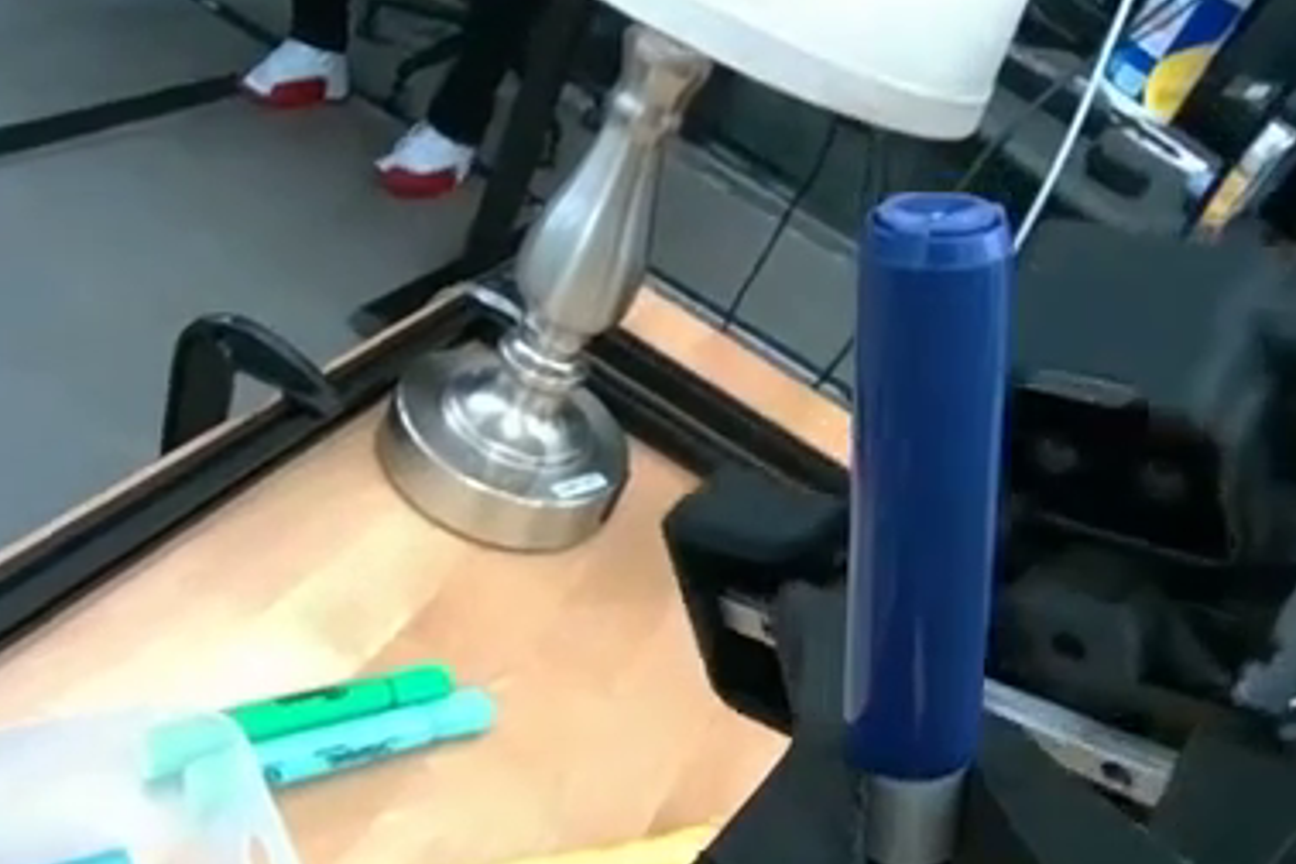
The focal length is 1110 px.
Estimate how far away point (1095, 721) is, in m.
0.199
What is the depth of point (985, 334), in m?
0.081
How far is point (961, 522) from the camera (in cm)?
8.6
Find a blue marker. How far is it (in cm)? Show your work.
Location: (920, 461)
Edge pixels: (843, 683), (980, 688)
Span in the image = √((980 − 843)² + (688 − 683)²) = 137 px
Physical span ≈ 1.1 cm
Depth = focal length × physical span / span in the image = 1110 × 1.1 / 137 = 8.9 cm
